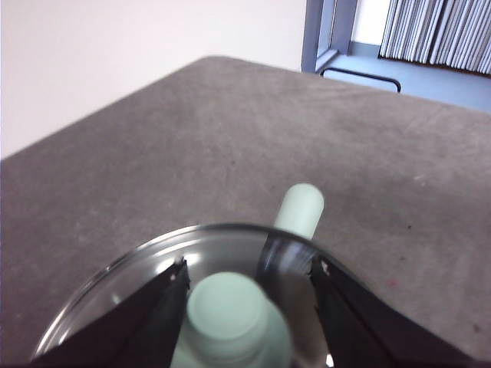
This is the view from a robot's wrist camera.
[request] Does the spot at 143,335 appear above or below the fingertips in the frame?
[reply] The spot at 143,335 appears below the fingertips in the frame.
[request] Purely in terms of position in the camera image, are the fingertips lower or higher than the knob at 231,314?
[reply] The fingertips are higher in the camera image.
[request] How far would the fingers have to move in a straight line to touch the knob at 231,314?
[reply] Around 0.017 m to the knob at 231,314.
